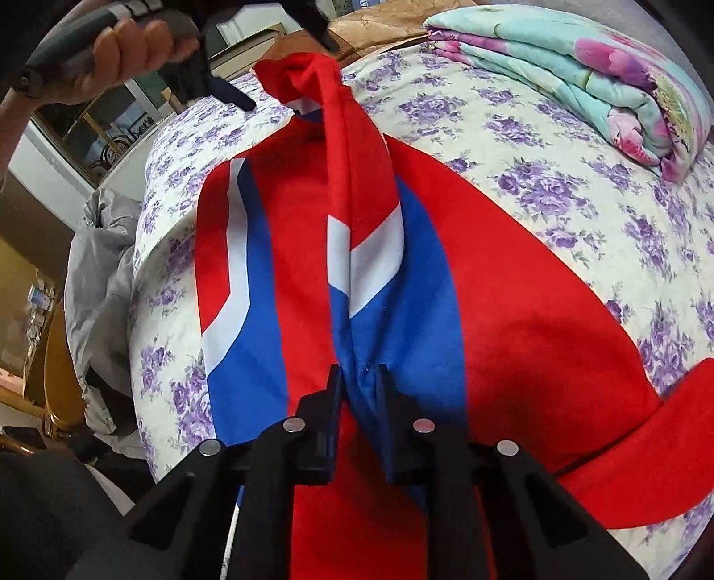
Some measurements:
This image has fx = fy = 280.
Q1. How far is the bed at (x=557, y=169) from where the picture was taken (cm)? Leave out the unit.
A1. 16.2

